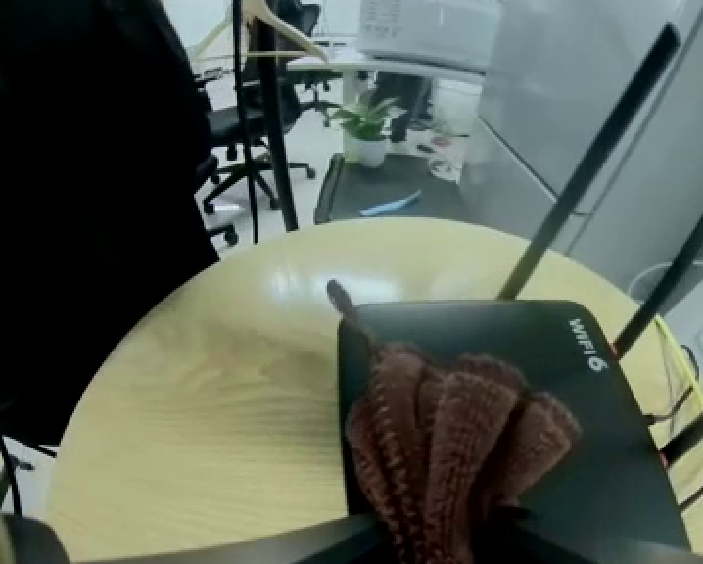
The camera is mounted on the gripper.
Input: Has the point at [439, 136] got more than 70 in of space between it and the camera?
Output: yep
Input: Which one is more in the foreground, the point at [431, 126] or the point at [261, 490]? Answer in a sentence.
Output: From the camera's viewpoint, the closer of the point at [431, 126] and the point at [261, 490] is the point at [261, 490].
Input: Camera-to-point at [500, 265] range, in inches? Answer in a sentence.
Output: The point at [500, 265] lies at roughly 10.5 in from the camera.
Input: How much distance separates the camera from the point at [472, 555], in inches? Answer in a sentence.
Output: The point at [472, 555] appears at a camera distance of 2.2 in.
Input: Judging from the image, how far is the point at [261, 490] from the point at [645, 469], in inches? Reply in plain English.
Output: Straight-line distance, the point at [261, 490] to the point at [645, 469]: 8.8 in.
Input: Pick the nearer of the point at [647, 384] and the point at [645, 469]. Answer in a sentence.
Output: Looking at the point at [647, 384] and the point at [645, 469], what sits nearer the lens is the point at [645, 469].
